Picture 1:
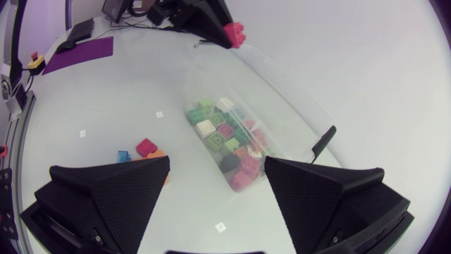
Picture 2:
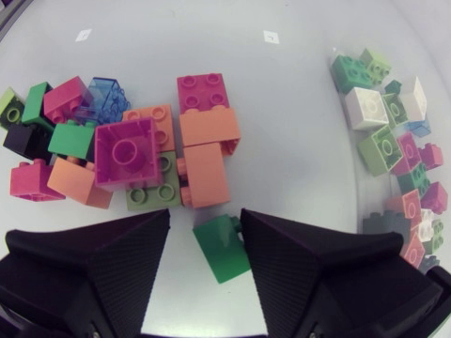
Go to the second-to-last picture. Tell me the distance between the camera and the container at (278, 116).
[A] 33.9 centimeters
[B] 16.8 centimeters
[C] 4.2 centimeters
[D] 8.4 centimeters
[A]
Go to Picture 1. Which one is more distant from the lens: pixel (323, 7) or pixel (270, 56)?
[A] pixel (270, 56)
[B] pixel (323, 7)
[A]
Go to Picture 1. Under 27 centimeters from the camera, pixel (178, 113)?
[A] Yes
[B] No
[B]
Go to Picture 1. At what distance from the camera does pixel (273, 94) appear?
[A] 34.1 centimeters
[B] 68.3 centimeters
[A]
